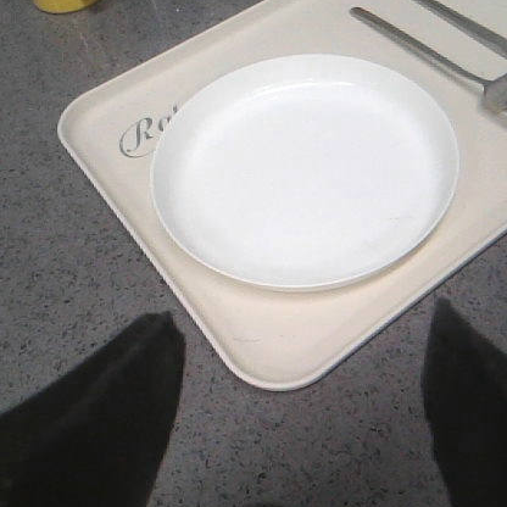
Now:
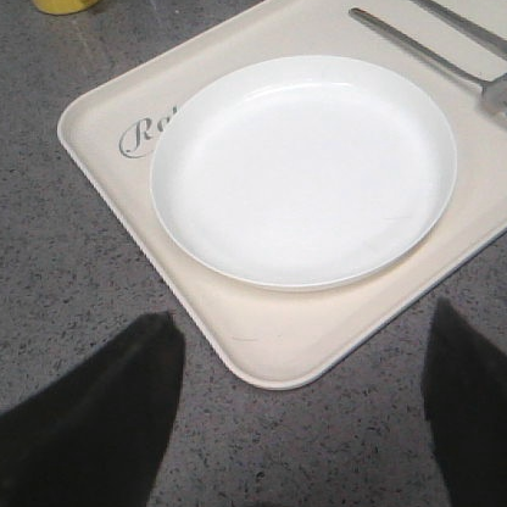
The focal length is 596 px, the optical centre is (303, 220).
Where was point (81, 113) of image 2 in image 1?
[81, 113]
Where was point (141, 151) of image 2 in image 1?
[142, 151]
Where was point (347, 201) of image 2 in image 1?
[349, 201]
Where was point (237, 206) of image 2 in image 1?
[238, 206]
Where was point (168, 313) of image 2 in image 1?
[169, 314]
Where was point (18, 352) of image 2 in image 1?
[19, 353]
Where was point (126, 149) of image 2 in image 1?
[126, 148]
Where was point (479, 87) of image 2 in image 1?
[481, 86]
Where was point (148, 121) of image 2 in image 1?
[148, 120]
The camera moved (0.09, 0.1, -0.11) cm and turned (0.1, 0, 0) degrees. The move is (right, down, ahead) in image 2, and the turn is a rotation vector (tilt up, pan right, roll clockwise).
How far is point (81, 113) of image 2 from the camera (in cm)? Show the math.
In image 1: (81, 113)
Lens distortion: small
Without the rotation = (81, 113) rotated by (-0.1, 0, 0) degrees = (81, 114)
Shift in y = 114 - 113 = 1 px, too small to triangulate
Estimated depth ≈ 42.2 cm
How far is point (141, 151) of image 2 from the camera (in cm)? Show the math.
In image 1: (142, 151)
Lens distortion: small
Without the rotation = (142, 151) rotated by (-0.1, 0, 0) degrees = (142, 152)
Shift in x = 142 - 141 = 1 px, too small to triangulate
Estimated depth ≈ 40.2 cm
